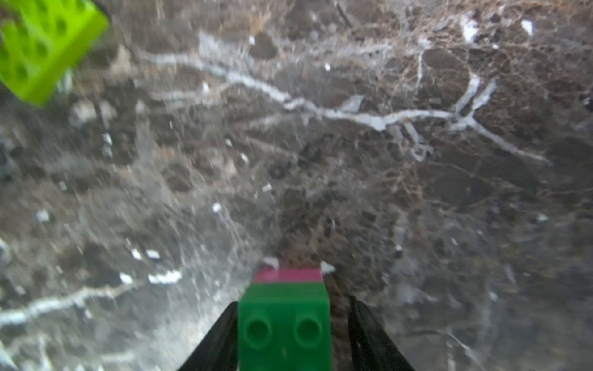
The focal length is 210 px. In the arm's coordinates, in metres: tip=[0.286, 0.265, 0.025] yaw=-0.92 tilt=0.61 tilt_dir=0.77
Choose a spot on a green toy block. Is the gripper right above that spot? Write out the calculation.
Green toy block: pixel (283, 325)
Spot straight below the gripper: (295, 309)
Offset right in the image ≈ -0.002 m
Offset up in the image ≈ 0.006 m (as if seen from straight overhead; perspective puts the point's pixel below the landing spot)
Image right, in the arm's axes = (cos(yaw), sin(yaw)) = (cos(-0.92), sin(-0.92)) = (0.606, -0.796)
Image up, in the arm's axes = (-sin(yaw), cos(yaw)) = (0.796, 0.606)
Move = offset right × image right + offset up × image up = -0.002 × (0.606, -0.796) + 0.006 × (0.796, 0.606) = (0.004, 0.005) m
Target = tip + move = (0.286, 0.265) + (0.004, 0.005) = (0.290, 0.270) m
Length of the move = √(0.004² + 0.005²) = 0.006 m
Lined up (within 0.02 m)? 0.006 < 0.02, so yes
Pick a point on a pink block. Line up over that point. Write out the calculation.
Pink block: pixel (313, 275)
Spot straight below the gripper: (295, 309)
Offset right in the image ≈ 0.009 m
Offset up in the image ≈ 0.013 m
Image right, in the arm's axes = (cos(yaw), sin(yaw)) = (cos(-0.92), sin(-0.92)) = (0.606, -0.796)
Image up, in the arm's axes = (-sin(yaw), cos(yaw)) = (0.796, 0.606)
Move = offset right × image right + offset up × image up = 0.009 × (0.606, -0.796) + 0.013 × (0.796, 0.606) = (0.016, 0.001) m
Target = tip + move = (0.286, 0.265) + (0.016, 0.001) = (0.302, 0.266) m
Length of the move = √(0.016² + 0.001²) = 0.016 m
Lined up before the move (within 0.02 m)? 0.016 < 0.02, so yes
